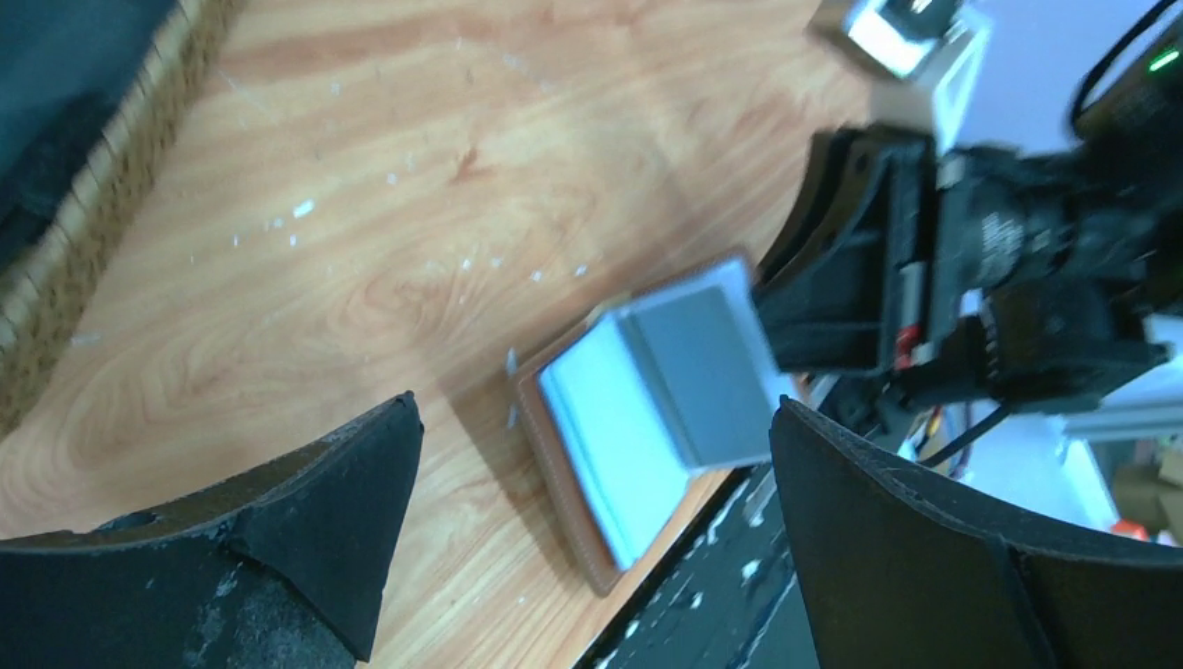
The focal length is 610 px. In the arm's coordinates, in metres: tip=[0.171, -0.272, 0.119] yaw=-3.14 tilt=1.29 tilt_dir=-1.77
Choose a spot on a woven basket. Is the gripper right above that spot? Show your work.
Woven basket: pixel (50, 279)
Where the gripper would land: (432, 458)
Gap right in the image ≈ -0.113 m
Gap up in the image ≈ 0.021 m
Image right, in the arm's axes = (cos(yaw), sin(yaw)) = (cos(-3.14), sin(-3.14)) = (-1.000, -0.002)
Image up, in the arm's axes = (-sin(yaw), cos(yaw)) = (0.002, -1.000)
Move = gap right × image right + gap up × image up = -0.113 × (-1.000, -0.002) + 0.021 × (0.002, -1.000) = (0.113, -0.021) m
Goal = tip + move = (0.171, -0.272) + (0.113, -0.021) = (0.284, -0.293) m
Distance to move = √(0.113² + (-0.021)²) = 0.115 m
Lined up (within 0.02 m)? 0.115 ≥ 0.02, so no
